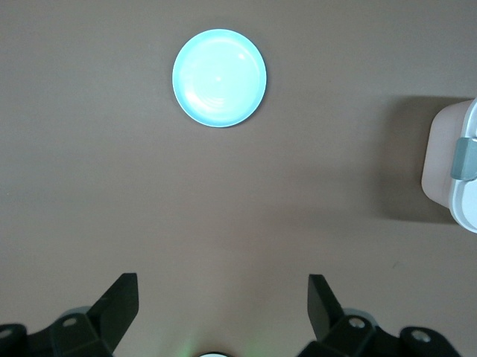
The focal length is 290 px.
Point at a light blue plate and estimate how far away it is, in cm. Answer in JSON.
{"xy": [219, 72], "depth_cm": 56.8}
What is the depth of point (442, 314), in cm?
65.0
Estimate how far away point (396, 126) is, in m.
0.581
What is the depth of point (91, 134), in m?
0.610
